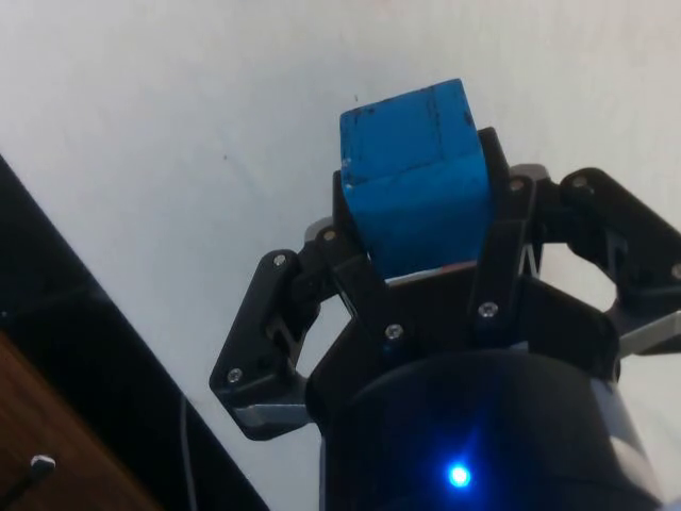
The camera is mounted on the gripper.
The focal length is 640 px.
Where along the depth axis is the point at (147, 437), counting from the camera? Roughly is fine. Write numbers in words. Nine hundred twenty-six millimetres
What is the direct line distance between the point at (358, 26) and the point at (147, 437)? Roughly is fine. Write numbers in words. Seven hundred nine millimetres
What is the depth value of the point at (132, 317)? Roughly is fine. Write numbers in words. Six hundred thirty-three millimetres
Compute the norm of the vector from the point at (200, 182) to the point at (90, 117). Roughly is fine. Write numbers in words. Ninety-one millimetres
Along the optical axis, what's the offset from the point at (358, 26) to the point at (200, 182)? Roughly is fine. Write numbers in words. Ninety-nine millimetres
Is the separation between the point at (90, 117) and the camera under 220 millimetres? No
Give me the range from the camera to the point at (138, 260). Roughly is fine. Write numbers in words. Five hundred seventy-eight millimetres
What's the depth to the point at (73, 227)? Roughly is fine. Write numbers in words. Five hundred sixty millimetres
